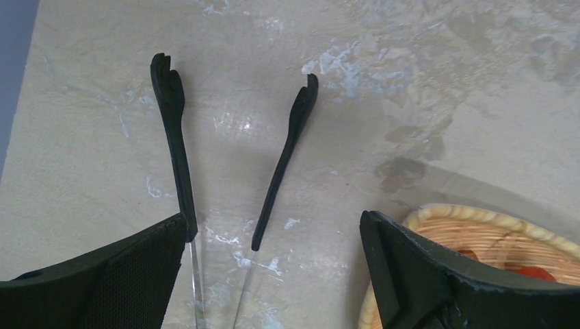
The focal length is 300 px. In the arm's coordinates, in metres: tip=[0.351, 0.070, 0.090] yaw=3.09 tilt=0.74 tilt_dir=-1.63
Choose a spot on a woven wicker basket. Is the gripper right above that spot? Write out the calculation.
Woven wicker basket: pixel (512, 245)
Where the gripper would land: (282, 188)
Gap right in the image ≈ 0.168 m
Gap up in the image ≈ -0.036 m
Image right, in the arm's axes = (cos(yaw), sin(yaw)) = (cos(3.09), sin(3.09)) = (-0.999, 0.052)
Image up, in the arm's axes = (-sin(yaw), cos(yaw)) = (-0.052, -0.999)
Move = gap right * image right + gap up * image up = 0.168 * (-0.999, 0.052) + (-0.036) * (-0.052, -0.999) = (-0.166, 0.045) m
New position = tip + move = (0.351, 0.070) + (-0.166, 0.045) = (0.185, 0.115) m
Distance to move = sqrt((-0.166)^2 + 0.045^2) = 0.172 m
Lined up (within 0.02 m)? 0.172 >= 0.02, so no
